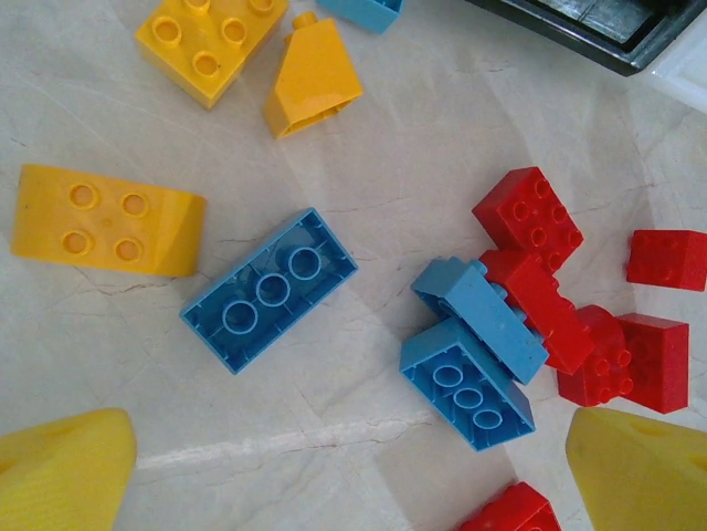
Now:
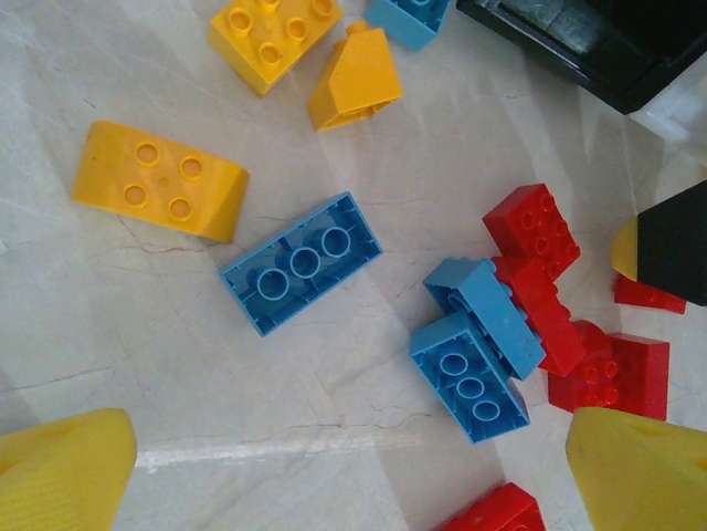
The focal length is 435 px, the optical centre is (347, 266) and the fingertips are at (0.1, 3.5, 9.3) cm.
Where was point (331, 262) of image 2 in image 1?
[303, 284]
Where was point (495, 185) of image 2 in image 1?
[484, 171]
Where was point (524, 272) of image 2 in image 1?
[518, 270]
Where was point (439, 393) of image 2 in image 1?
[436, 406]
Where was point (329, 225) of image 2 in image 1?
[297, 244]
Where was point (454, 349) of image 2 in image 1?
[446, 361]
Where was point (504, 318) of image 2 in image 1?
[499, 322]
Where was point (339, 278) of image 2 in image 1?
[312, 302]
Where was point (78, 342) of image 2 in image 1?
[47, 394]
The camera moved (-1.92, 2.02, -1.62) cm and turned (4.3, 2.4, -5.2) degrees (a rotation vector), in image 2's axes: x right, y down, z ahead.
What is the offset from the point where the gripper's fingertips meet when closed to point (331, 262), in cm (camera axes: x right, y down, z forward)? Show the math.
Same point in image 1: (303, 284)
Lens distortion: small
Corrected for the turn = (303, 284) rotated by (-4.3, -2.4, 5.2) degrees = (281, 312)
Disparity in x = 281 - 331 = -50 px
Pixels from centre = 281 - 347 = -66 px
Depth = (focal length * move right - pixels from centre * move ahead) / disparity = (435 * (-1.92) - (-66) * (-1.62)) / (-50) = (-835.2 - 106.92) / (-50) = -942.12 / (-50) = 18.8 cm
Right of the camera = (x - centre x) * depth / focal length = (331 - 347) * 18.8 / 435 = -0.7 cm
Down from the camera = (y - centre y) * depth / focal length = (262 - 266) * 18.8 / 435 = -0.2 cm
Offset = (right, down, depth) - fingertips = (-0.7, -0.2, 18.8) - (0.1, 3.5, 9.3) = (-0.8, -3.7, 9.5) cm
Between the fingers? no
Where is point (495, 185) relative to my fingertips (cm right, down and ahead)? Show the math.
Same point in image 1: (484, 171)
Lens distortion: small
Corrected for the turn = (484, 171) rotated by (-4.3, -2.4, 5.2) degrees = (469, 217)
Disparity in y = 217 - 185 = 32 px
Pixels from centre = 217 - 266 = -49 px
Depth = (focal length * move down - pixels from centre * move ahead) / disparity = (435 * 2.02 - (-49) * (-1.62)) / 32 = (878.7 - 79.38) / 32 = 799.32 / 32 = 25.0 cm
Right of the camera = (x - centre x) * depth / focal length = (495 - 347) * 25.0 / 435 = 8.5 cm
Down from the camera = (y - centre y) * depth / focal length = (185 - 266) * 25.0 / 435 = -4.7 cm
Offset = (right, down, depth) - fingertips = (8.5, -4.7, 25.0) - (0.1, 3.5, 9.3) = (8.4, -8.2, 15.7) cm
Between the fingers? no
